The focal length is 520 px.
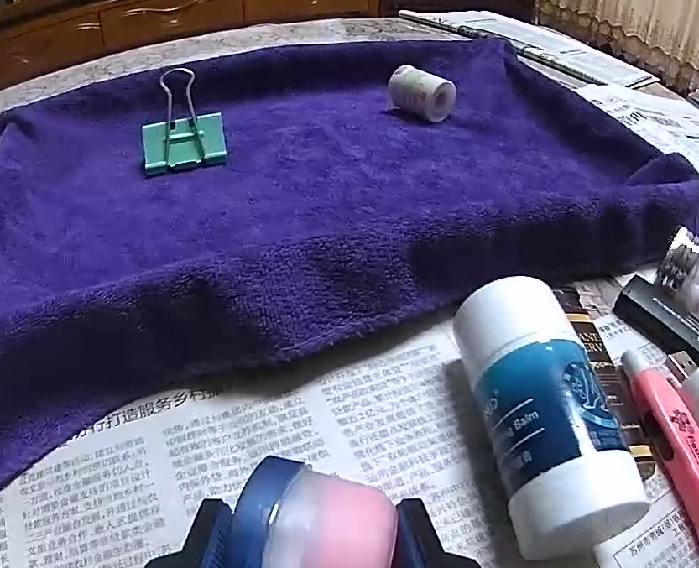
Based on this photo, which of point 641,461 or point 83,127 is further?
point 83,127

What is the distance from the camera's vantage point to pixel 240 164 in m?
0.250

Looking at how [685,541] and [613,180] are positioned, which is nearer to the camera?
[685,541]

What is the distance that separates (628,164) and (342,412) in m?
0.222

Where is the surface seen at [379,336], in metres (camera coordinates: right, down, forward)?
(0.010, 0.017, 0.173)

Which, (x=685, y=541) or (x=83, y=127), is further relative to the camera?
(x=83, y=127)

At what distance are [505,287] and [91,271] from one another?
0.497 ft

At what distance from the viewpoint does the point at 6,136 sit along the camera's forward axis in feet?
0.738

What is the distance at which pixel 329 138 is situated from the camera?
0.893 ft

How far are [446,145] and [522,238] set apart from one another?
118mm

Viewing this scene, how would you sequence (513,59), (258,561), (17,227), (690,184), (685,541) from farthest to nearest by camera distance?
(513,59) → (690,184) → (17,227) → (685,541) → (258,561)

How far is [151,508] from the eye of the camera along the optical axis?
0.399 feet

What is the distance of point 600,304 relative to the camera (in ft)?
0.643

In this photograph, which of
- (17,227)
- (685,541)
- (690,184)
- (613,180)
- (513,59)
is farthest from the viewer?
(513,59)

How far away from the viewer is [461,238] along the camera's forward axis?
165mm

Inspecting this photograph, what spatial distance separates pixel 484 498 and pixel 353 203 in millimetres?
140

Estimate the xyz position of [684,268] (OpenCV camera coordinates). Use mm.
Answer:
(144, -13, 189)

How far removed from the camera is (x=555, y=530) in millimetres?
99

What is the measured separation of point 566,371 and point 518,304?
25mm

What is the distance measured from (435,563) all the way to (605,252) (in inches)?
6.31

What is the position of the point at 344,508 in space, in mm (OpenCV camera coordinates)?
(-1, 48, 103)

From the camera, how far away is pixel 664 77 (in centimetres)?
208.6

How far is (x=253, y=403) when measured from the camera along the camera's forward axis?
15.0cm
